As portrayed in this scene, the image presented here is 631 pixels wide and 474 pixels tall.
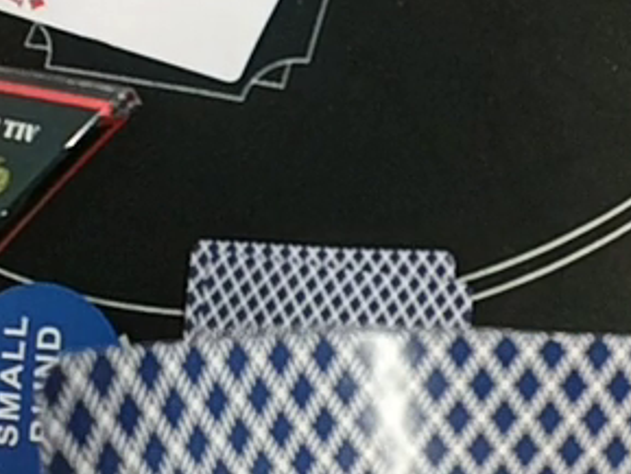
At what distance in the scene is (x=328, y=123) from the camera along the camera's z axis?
0.18 metres

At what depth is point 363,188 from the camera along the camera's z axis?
17.7 cm

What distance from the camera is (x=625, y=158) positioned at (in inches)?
6.88

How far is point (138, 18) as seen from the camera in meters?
0.19

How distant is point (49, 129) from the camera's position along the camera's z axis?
18.3 centimetres

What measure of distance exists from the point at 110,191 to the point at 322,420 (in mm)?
140

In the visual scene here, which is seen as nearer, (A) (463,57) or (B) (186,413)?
(B) (186,413)

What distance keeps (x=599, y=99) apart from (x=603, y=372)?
13.9 cm

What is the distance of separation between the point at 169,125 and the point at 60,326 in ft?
0.19

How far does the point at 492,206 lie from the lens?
0.17 metres

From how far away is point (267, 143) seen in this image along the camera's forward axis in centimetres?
18.2

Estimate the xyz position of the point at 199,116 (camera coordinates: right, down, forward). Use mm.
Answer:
(-30, -30, 185)

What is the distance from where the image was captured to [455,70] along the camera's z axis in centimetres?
18.4

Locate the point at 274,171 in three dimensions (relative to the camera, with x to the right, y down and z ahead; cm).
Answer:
(-1.0, -1.6, 18.0)

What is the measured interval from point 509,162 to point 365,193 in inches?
1.44

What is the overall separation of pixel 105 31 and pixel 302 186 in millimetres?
73

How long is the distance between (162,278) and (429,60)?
0.09 m

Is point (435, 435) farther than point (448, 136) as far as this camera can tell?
No

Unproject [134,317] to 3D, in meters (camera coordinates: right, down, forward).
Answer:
(-0.044, 0.019, 0.173)

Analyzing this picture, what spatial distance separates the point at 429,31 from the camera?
0.19 metres
